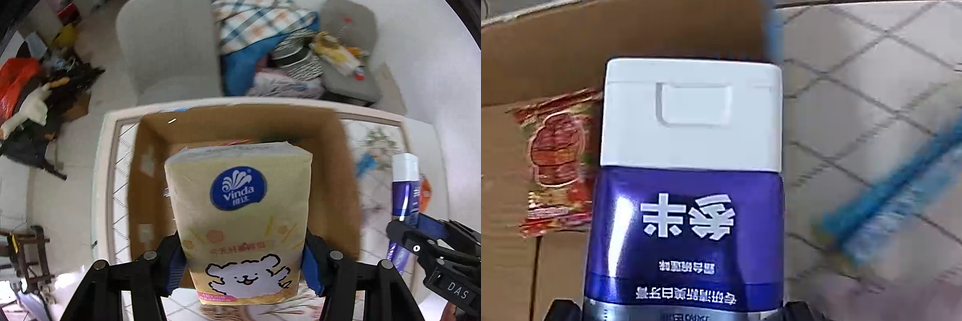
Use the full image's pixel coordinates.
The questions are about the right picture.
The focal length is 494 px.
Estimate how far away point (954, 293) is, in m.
0.287
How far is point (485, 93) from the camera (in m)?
0.409
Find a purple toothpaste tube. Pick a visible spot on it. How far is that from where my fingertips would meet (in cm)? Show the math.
Where the fingertips would meet: pixel (682, 320), depth: about 12.9 cm
Purple toothpaste tube: pixel (686, 283), depth: about 10.8 cm
Forward = object depth - fingertip depth = 10.8 - 12.9 = -2.1 cm
Right of the fingertips: about 0.1 cm
Down from the fingertips: about -1.5 cm
Straight-line distance = sqrt(forward^2 + right^2 + down^2) = sqrt((-2.1)^2 + 0.1^2 + (-1.5)^2) = 2.6 cm
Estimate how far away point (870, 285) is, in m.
0.307
